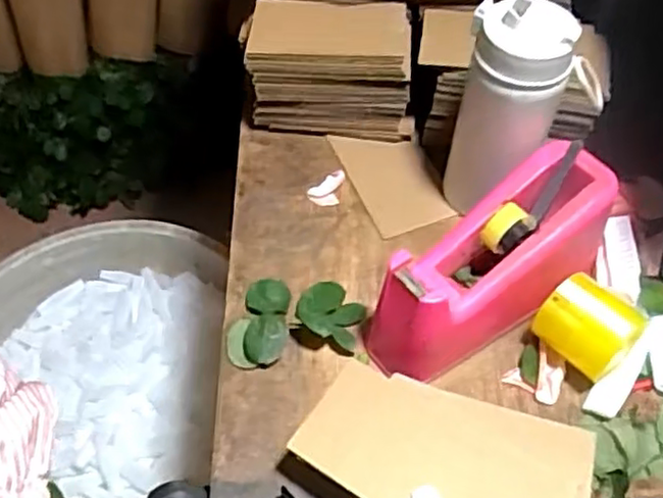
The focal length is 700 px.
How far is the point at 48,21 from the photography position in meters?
1.42

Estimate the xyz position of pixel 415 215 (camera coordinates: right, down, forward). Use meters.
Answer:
(0.074, -0.029, 0.619)

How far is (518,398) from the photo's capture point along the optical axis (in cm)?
52.8

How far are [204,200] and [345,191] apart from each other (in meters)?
1.12

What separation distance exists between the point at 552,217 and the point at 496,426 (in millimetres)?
156

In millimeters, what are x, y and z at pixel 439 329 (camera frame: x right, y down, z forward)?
(75, 56, 487)

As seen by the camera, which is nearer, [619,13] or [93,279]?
[619,13]

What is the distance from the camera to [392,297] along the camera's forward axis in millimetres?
480

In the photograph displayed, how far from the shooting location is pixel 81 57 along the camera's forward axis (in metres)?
1.48

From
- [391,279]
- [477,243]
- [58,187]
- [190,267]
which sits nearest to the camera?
[391,279]

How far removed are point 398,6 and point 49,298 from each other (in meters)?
0.80

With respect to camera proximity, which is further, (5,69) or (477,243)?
(5,69)

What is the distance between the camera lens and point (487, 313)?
512 mm

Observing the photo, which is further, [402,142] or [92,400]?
[92,400]

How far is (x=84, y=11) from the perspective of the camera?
1.43m

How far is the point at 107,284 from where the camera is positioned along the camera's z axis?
1183 mm

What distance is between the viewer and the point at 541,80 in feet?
1.62

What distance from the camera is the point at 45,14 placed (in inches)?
55.60

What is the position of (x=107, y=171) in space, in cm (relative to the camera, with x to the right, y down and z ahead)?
(-51.1, -17.6, 159.4)

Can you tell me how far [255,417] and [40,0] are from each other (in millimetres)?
1198

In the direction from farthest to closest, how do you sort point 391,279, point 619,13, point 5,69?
point 5,69 → point 619,13 → point 391,279

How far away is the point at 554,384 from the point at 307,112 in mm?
324

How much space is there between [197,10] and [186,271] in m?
0.57
